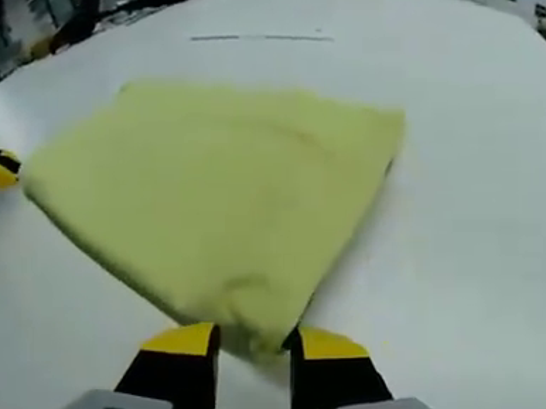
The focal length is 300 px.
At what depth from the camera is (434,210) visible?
0.16 metres

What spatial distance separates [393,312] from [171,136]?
0.22m

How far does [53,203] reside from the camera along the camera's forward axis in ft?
0.73

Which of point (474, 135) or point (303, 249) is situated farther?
point (474, 135)

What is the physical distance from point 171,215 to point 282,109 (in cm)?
12.7

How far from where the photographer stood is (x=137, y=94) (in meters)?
0.33

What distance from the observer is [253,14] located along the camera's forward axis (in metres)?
0.56

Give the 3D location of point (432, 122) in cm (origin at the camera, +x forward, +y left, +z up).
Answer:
(21.4, -13.1, 6.4)

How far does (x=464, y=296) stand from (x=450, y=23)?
52.8 centimetres

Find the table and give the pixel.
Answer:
[517,191]

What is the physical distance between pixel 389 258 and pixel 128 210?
174 mm

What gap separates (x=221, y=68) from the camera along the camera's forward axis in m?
0.36

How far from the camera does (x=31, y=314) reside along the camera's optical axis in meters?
0.15

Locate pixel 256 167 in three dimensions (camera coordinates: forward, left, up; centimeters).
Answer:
(19.9, 1.1, 2.4)

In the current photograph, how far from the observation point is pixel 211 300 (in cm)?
14.5

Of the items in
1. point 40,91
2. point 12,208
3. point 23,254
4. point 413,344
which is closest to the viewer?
point 413,344

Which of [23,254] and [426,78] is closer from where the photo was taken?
[23,254]

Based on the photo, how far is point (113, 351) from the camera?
0.445 feet
